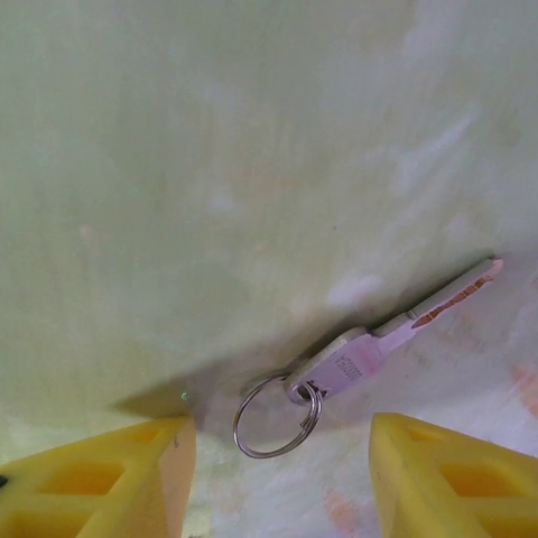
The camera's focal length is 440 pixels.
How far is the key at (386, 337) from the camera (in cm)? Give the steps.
Physical size ≈ 5.1 cm
Endpoints: (287, 393), (493, 278)
Size in the image = √((493 - 287)² + (393 - 278)²) = 236 px
Depth = focal length · physical size / size in the image = 440 · 5.1 / 236 = 9.5 cm
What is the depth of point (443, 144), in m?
0.06
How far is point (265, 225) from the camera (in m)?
0.06
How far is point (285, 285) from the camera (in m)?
0.07
